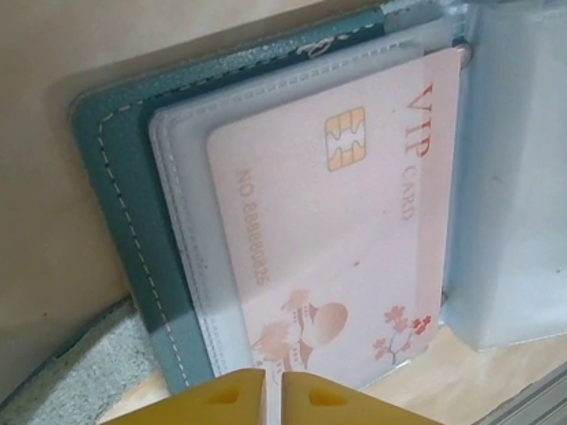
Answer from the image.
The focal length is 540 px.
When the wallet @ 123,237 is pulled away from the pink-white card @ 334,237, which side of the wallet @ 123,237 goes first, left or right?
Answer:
left
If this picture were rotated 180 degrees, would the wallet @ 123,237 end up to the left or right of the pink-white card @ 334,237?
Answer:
right
